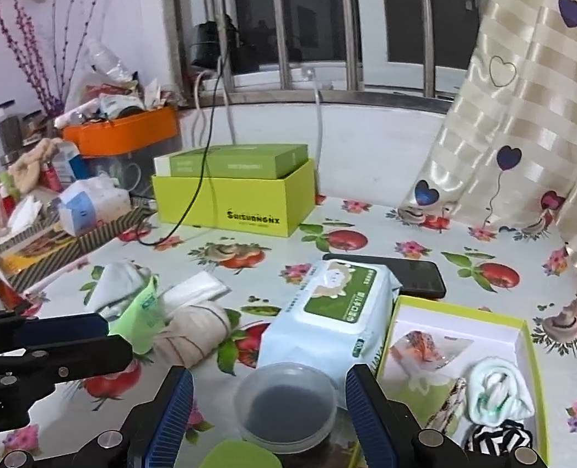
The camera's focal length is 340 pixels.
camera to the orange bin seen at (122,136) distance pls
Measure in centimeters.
60.1 cm, roughly.
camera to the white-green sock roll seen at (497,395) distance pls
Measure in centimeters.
19.0 cm, roughly.
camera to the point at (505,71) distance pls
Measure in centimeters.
38.7 cm, roughly.
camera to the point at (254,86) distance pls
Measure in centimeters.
64.6 cm, roughly.
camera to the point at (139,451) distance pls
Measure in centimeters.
6.2 cm, roughly.
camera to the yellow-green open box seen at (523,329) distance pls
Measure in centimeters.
27.0 cm, roughly.
